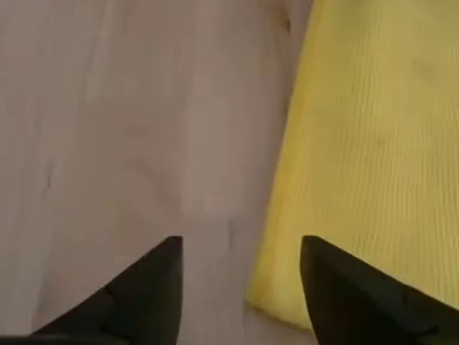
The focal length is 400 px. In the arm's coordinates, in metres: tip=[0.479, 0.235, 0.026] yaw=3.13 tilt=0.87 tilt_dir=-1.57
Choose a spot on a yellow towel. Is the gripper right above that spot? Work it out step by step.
Yellow towel: pixel (443, 173)
Going straight down, the gripper lands at: (248, 278)
Gap right in the image ≈ 0.077 m
Gap up in the image ≈ 0.041 m
Image right, in the arm's axes = (cos(yaw), sin(yaw)) = (cos(3.13), sin(3.13)) = (-1.000, 0.012)
Image up, in the arm's axes = (-sin(yaw), cos(yaw)) = (-0.012, -1.000)
Move = gap right × image right + gap up × image up = 0.077 × (-1.000, 0.012) + 0.041 × (-0.012, -1.000) = (-0.077, -0.040) m
Target = tip + move = (0.479, 0.235) + (-0.077, -0.040) = (0.402, 0.195) m
Distance to move = √((-0.077)² + (-0.040)²) = 0.087 m
Lined up (within 0.02 m)? 0.087 ≥ 0.02, so no
